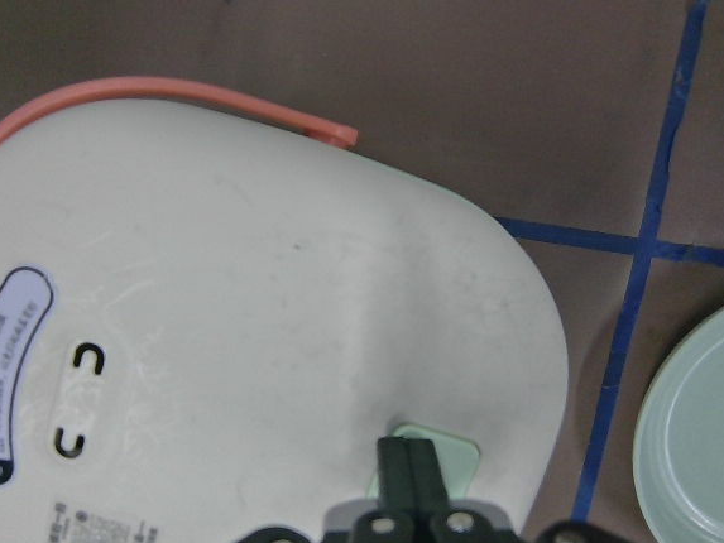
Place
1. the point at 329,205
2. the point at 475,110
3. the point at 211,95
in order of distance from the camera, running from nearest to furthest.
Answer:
the point at 329,205 → the point at 211,95 → the point at 475,110

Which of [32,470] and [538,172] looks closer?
[32,470]

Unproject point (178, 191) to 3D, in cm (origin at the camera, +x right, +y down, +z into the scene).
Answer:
(-4.7, -2.0, 14.9)

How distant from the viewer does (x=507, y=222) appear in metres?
0.331

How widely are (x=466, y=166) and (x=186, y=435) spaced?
0.733 feet

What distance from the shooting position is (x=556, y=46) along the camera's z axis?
0.311m

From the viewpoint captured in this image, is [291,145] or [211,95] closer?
[291,145]

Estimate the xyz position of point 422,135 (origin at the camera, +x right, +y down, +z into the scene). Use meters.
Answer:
(0.034, -0.076, 0.323)

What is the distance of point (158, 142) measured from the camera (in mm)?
150

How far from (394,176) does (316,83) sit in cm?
17.6

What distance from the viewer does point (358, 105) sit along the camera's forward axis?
32.1 centimetres

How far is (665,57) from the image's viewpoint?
0.310 metres

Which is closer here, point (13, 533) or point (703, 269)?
point (13, 533)

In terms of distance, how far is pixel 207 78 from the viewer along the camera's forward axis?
32.1 centimetres

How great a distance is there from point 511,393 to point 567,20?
235 millimetres

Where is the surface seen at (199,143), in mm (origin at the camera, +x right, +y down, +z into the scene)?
(-42, -33, 151)

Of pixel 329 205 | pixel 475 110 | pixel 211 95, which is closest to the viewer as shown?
pixel 329 205

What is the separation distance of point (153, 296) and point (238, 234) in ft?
0.090

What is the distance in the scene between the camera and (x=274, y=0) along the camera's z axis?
1.023 feet

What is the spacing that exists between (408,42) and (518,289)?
20.5 cm

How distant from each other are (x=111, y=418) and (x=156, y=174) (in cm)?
6.6

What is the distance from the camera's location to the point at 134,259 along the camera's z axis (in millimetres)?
151

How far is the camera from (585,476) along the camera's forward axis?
360 millimetres
